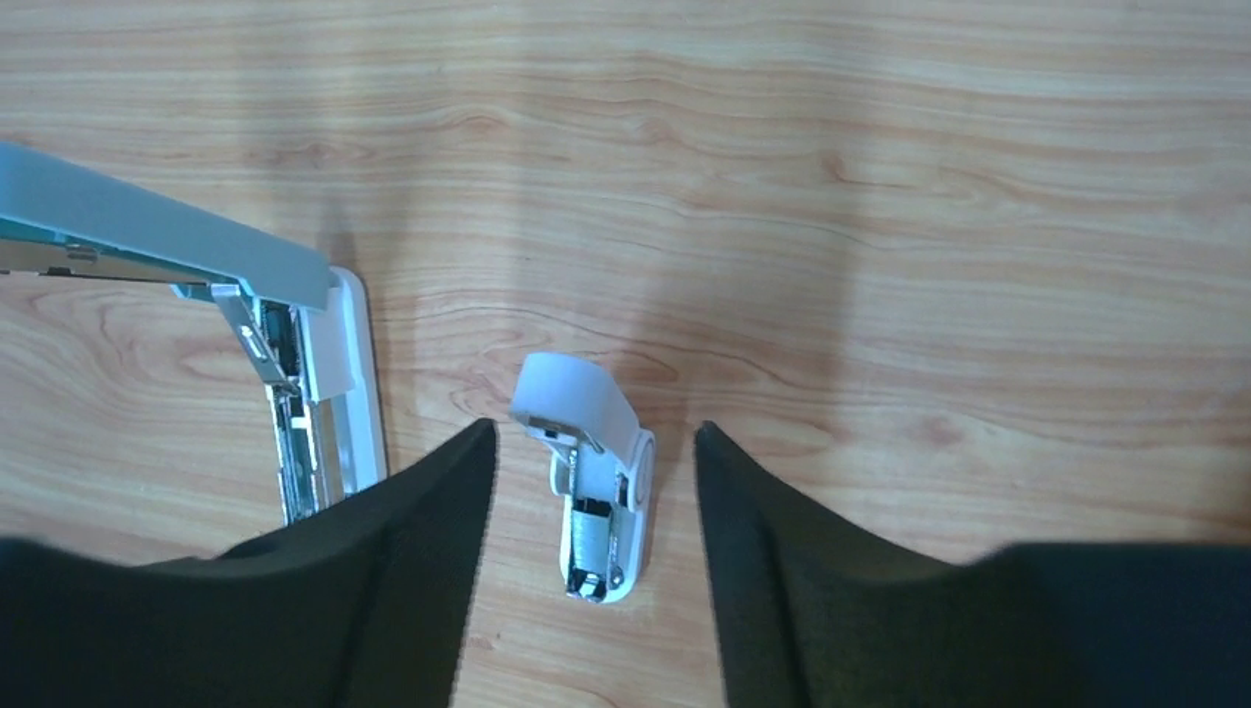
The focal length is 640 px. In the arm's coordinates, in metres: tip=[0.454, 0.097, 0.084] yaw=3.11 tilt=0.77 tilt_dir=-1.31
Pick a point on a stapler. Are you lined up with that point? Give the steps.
Stapler: at (303, 384)
Spot straight below the gripper: (594, 433)
Offset right in the image ≈ -0.111 m
Offset up in the image ≈ 0.000 m
Image right, in the arm's axes = (cos(yaw), sin(yaw)) = (cos(3.11), sin(3.11)) = (-1.000, 0.032)
Image up, in the arm's axes = (-sin(yaw), cos(yaw)) = (-0.032, -1.000)
Move = offset right · image right + offset up · image up = -0.111 · (-1.000, 0.032) + 0.000 · (-0.032, -1.000) = (0.111, -0.004) m
Target = tip + move = (0.454, 0.097) + (0.111, -0.004) = (0.565, 0.093) m
Length of the move = √(0.111² + (-0.004)²) = 0.111 m
Lined up (within 0.02 m)? 0.111 ≥ 0.02, so no
